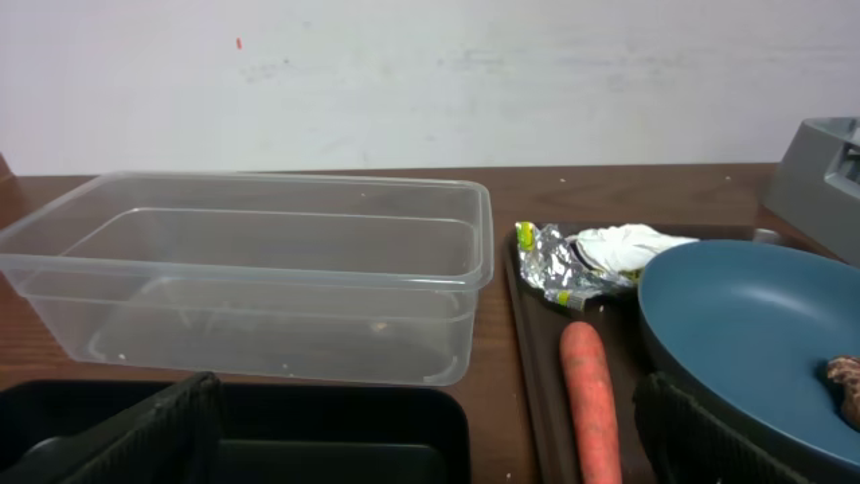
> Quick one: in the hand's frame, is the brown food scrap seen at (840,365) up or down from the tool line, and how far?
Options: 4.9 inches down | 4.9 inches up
4.9 inches down
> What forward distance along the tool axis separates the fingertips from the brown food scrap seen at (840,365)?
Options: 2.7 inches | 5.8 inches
5.8 inches
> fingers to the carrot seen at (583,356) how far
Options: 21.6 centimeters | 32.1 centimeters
21.6 centimeters
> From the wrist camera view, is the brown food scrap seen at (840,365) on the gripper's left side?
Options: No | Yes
No
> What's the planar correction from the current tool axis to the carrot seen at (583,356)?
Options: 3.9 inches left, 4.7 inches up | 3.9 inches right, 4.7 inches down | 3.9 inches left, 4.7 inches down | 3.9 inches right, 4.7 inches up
3.9 inches right, 4.7 inches down
